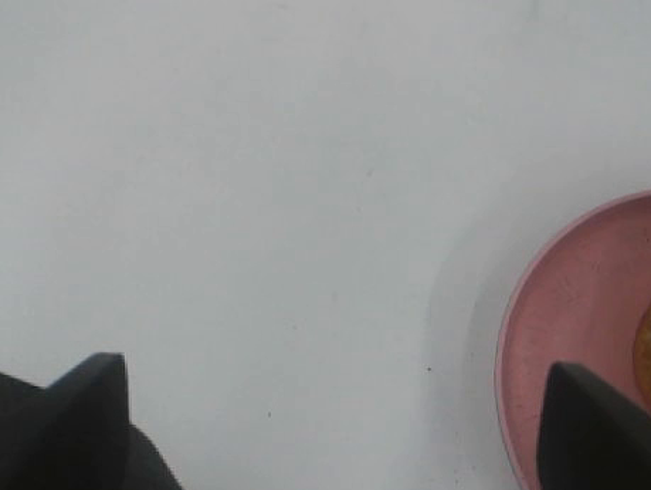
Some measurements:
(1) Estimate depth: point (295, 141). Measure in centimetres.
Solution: 39.6
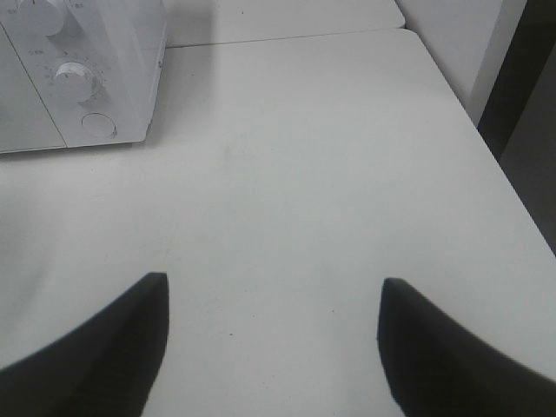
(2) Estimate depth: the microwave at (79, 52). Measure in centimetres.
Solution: 42.8
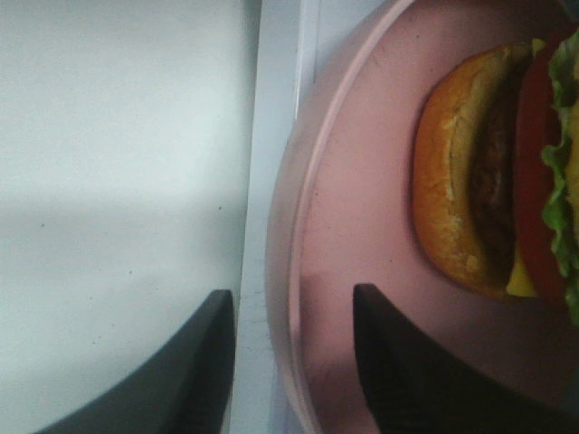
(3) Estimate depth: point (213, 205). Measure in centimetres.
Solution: 20.0
